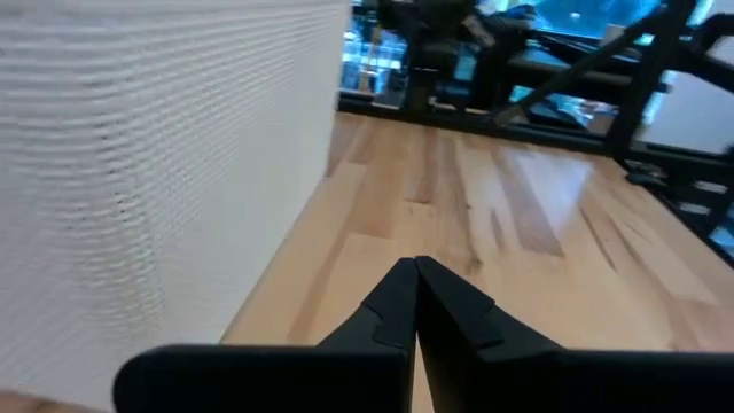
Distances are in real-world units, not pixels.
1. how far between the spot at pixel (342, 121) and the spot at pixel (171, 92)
~0.543 metres
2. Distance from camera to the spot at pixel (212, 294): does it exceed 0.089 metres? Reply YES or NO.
YES
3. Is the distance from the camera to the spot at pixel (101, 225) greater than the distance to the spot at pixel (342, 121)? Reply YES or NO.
NO
